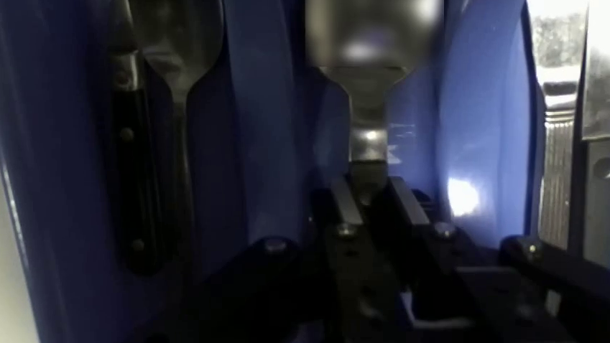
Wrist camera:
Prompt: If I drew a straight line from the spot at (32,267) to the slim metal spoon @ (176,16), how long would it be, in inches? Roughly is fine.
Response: Approximately 3 inches.

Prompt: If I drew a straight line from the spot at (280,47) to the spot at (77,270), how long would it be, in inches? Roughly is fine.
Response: Approximately 4 inches.

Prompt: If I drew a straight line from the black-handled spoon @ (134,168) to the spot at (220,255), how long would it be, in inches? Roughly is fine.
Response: Approximately 2 inches.

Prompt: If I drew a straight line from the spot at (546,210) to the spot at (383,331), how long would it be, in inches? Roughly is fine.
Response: Approximately 5 inches.

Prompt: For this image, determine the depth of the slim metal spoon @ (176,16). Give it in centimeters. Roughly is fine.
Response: Approximately 15 centimeters.

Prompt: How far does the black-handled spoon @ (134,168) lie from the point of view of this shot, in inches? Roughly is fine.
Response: Approximately 6 inches.

